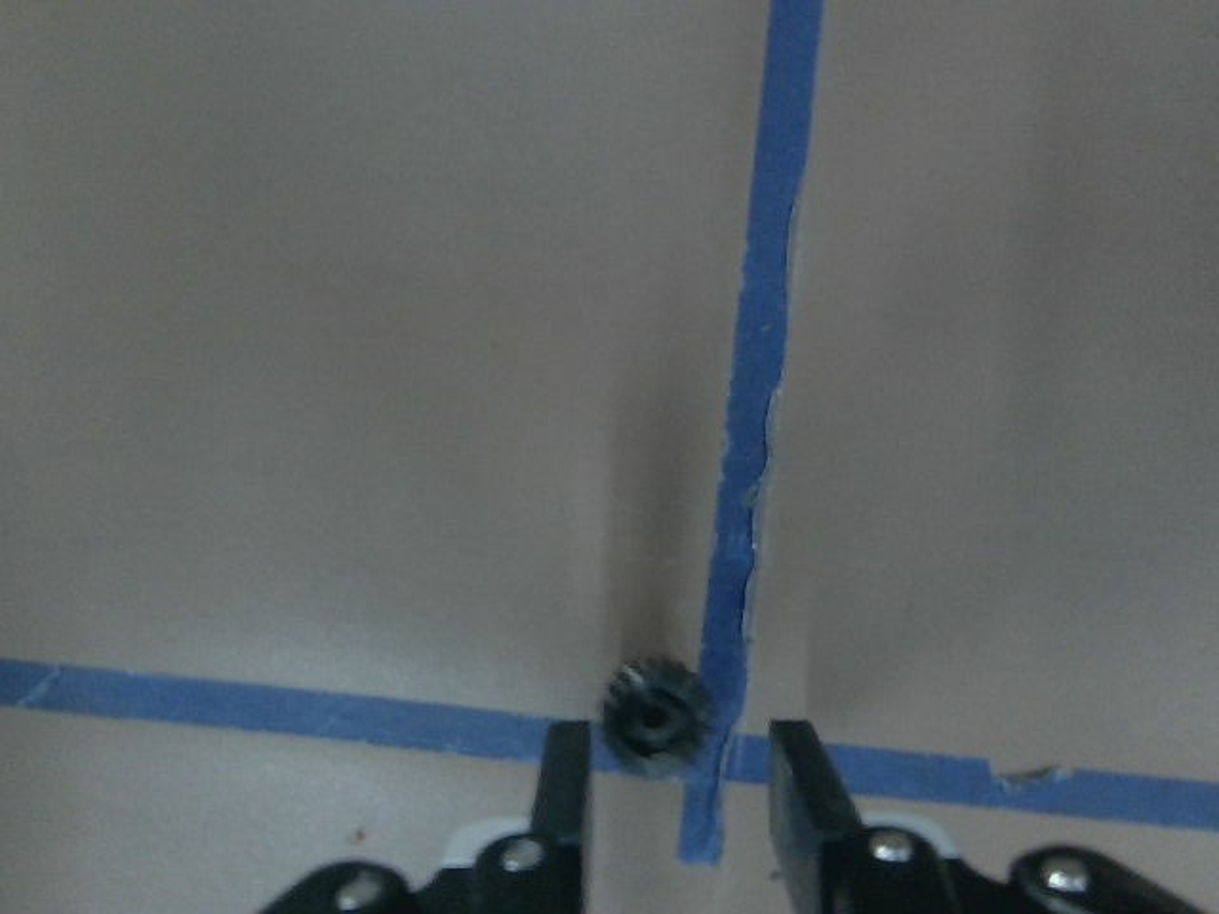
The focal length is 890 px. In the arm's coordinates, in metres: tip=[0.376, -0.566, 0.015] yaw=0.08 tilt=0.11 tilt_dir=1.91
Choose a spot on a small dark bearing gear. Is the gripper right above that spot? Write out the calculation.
Small dark bearing gear: pixel (658, 705)
Going straight down, the gripper lands at: (676, 757)
Gap right in the image ≈ -0.003 m
Gap up in the image ≈ 0.010 m
Image right, in the arm's axes = (cos(yaw), sin(yaw)) = (cos(0.08), sin(0.08)) = (0.997, 0.080)
Image up, in the arm's axes = (-sin(yaw), cos(yaw)) = (-0.080, 0.997)
Move = gap right × image right + gap up × image up = -0.003 × (0.997, 0.080) + 0.010 × (-0.080, 0.997) = (-0.004, 0.010) m
Goal = tip + move = (0.376, -0.566) + (-0.004, 0.010) = (0.372, -0.556) m
Distance to move = √((-0.004)² + 0.010²) = 0.011 m
Lined up (within 0.02 m)? 0.011 < 0.02, so yes
